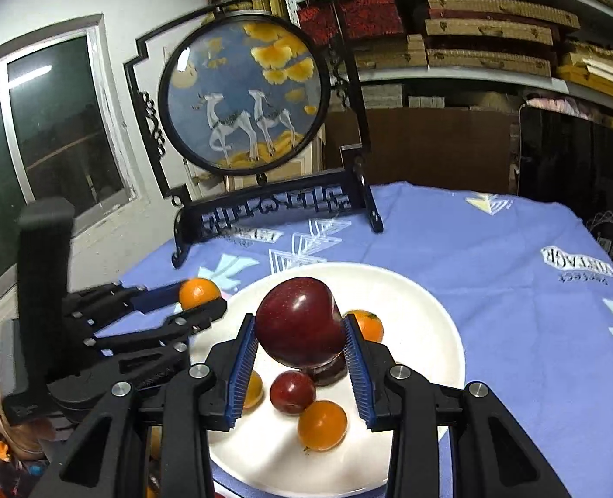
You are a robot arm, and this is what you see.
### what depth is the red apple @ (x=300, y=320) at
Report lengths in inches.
Estimated at 3.9 in.

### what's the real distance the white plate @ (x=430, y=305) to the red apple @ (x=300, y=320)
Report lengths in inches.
7.5 in or so.

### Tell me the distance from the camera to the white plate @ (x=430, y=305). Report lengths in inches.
The camera is 9.5 in from the white plate @ (x=430, y=305).

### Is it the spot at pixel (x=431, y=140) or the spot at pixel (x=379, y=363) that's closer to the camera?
Going with the spot at pixel (x=379, y=363).

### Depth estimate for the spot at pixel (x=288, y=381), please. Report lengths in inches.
7.5 in, roughly.

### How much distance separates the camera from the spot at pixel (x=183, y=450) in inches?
About 1.7 in.

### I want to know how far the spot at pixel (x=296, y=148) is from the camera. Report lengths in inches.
17.2 in, roughly.

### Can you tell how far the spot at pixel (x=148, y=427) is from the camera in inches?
Approximately 2.3 in.

